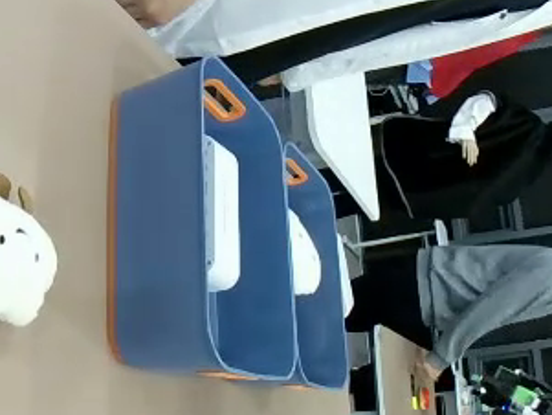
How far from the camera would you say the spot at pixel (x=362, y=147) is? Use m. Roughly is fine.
About 1.75 metres from the camera.
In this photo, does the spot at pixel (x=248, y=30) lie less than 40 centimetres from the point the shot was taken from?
no
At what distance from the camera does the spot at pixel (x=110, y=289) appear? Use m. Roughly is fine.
I'd say 0.53 metres.
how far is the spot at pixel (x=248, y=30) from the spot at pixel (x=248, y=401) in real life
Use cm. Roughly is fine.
roughly 47 centimetres
